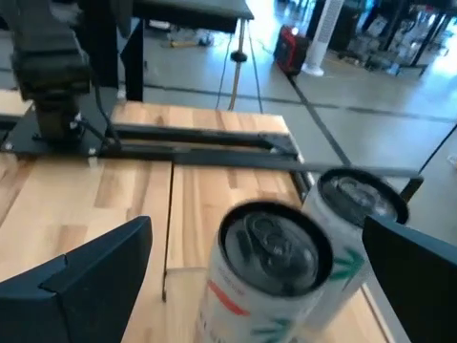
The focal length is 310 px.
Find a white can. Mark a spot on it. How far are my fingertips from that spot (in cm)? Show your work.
Where the fingertips would meet: pixel (261, 226), depth: about 10.9 cm
White can: pixel (271, 251), depth: about 13.9 cm
Ahead = object depth - fingertip depth = 13.9 - 10.9 = 3.0 cm
Right of the fingertips: about 0.7 cm
Down from the fingertips: about 1.7 cm
Total distance = sqrt(ahead^2 + right^2 + down^2) = sqrt(3.0^2 + 0.7^2 + 1.7^2) = 3.5 cm
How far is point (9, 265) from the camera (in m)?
0.317
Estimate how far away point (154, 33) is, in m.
3.486
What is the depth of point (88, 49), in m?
0.792
